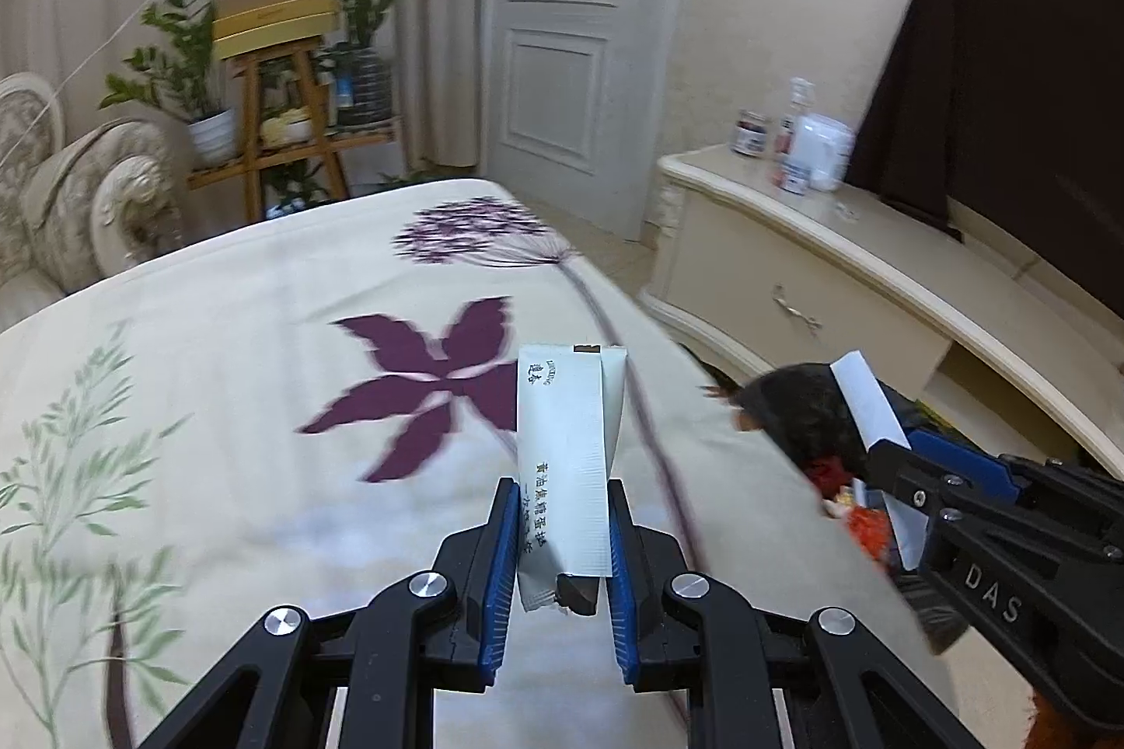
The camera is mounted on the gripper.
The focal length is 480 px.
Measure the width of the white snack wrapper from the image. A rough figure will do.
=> around 2 centimeters
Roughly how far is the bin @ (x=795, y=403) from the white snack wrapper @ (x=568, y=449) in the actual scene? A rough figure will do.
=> around 34 centimeters
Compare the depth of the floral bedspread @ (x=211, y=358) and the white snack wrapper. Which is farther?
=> the floral bedspread
